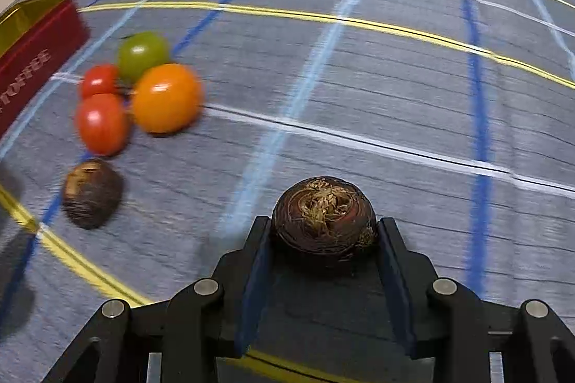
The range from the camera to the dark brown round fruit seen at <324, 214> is 4.0 inches.
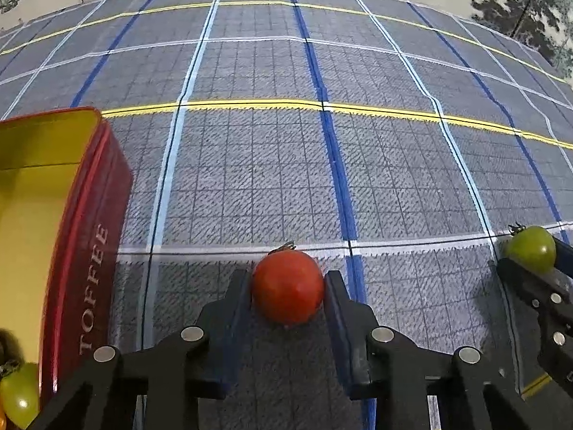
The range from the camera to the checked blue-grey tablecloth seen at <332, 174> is 6.9 inches.
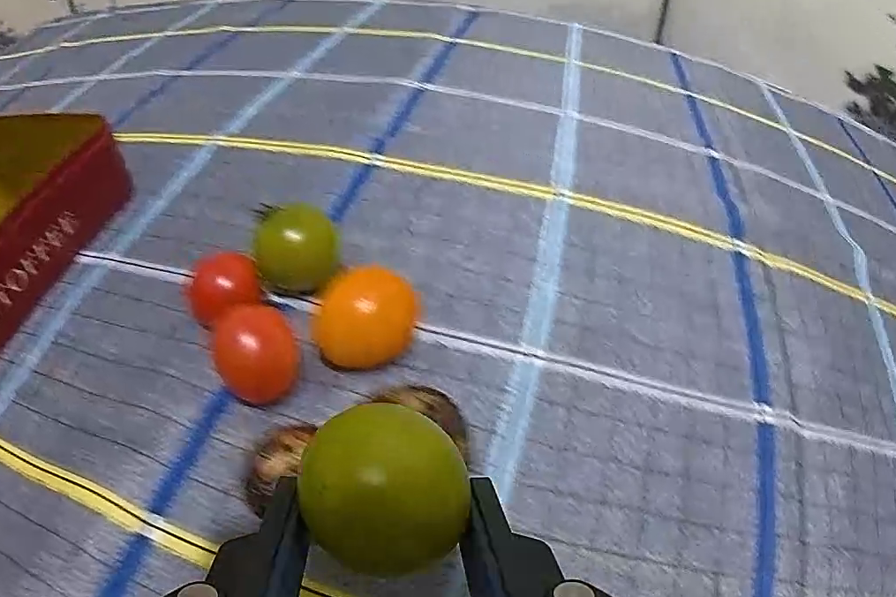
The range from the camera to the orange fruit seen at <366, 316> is 7.3 inches.
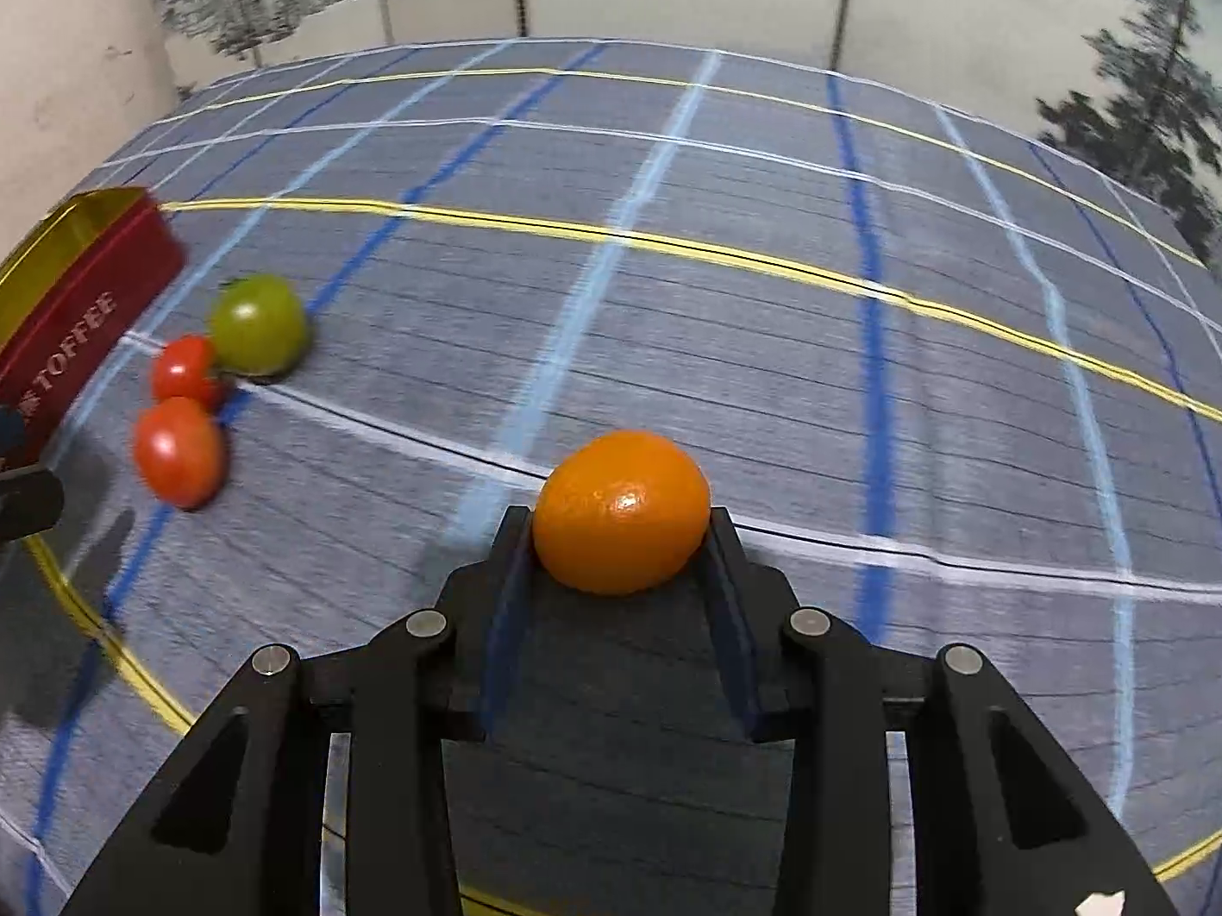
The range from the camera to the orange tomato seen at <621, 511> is 3.9 inches.
